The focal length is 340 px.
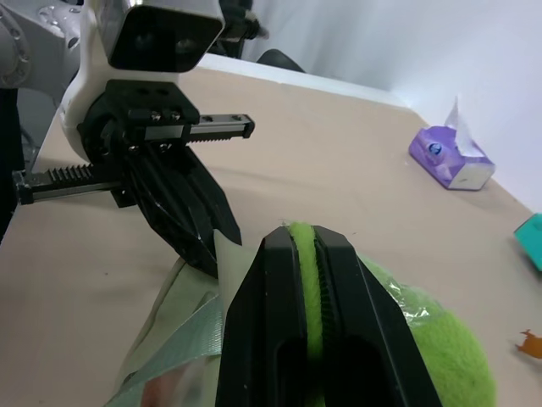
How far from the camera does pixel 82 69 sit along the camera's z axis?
16.1 centimetres

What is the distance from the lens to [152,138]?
160 millimetres

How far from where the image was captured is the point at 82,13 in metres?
0.149

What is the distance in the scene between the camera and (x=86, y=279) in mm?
258

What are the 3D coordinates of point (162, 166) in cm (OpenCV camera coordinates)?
(-4.9, -1.8, 15.8)

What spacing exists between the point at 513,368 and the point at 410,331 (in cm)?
34.7

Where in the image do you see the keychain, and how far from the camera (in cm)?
(428, 338), 7.9 cm

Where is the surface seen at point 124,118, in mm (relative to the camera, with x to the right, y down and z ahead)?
(-63, -38, 149)

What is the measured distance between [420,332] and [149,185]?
121mm

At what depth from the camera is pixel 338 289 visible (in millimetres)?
65

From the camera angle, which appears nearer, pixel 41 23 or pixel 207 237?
pixel 207 237

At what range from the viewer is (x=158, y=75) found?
169 millimetres

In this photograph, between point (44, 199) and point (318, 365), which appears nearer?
point (318, 365)

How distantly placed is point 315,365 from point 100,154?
158mm

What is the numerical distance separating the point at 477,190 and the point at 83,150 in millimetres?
629

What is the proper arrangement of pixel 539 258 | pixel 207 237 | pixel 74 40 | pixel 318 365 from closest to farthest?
pixel 318 365 < pixel 207 237 < pixel 74 40 < pixel 539 258

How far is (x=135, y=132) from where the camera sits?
0.495 ft

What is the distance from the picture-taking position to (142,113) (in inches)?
5.99
